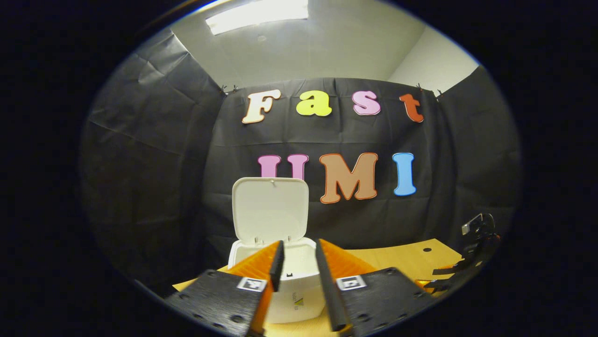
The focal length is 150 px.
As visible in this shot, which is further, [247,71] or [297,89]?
[247,71]

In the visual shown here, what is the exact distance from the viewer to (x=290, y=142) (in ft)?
2.90

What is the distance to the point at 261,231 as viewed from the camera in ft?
1.22

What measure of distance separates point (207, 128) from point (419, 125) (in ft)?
4.89

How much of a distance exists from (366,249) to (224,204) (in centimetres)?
95.3

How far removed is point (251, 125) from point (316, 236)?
3.002ft

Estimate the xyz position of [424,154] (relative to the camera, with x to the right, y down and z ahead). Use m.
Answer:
(0.802, -0.109, 0.686)

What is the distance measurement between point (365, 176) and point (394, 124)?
452 millimetres

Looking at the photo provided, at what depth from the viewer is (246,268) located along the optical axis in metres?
0.08

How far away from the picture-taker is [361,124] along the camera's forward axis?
0.83 m

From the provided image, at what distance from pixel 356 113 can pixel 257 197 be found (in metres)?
0.84

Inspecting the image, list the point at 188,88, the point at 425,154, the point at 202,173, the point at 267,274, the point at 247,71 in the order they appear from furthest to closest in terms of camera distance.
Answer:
the point at 247,71 > the point at 202,173 > the point at 425,154 > the point at 188,88 > the point at 267,274

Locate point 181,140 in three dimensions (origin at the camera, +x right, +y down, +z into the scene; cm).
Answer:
(-64.0, -18.2, 60.2)

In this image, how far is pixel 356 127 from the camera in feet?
2.72

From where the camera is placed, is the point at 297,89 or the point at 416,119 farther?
the point at 297,89

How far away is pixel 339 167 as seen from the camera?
794 mm

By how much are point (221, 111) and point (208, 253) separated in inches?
49.15

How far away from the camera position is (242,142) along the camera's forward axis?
36.60 inches

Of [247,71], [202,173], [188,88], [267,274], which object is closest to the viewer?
[267,274]

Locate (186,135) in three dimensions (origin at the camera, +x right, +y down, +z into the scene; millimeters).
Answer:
(-640, -224, 641)

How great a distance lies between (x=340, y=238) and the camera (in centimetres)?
74.5

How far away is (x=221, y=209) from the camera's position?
33.75 inches

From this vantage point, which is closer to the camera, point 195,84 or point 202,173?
point 195,84
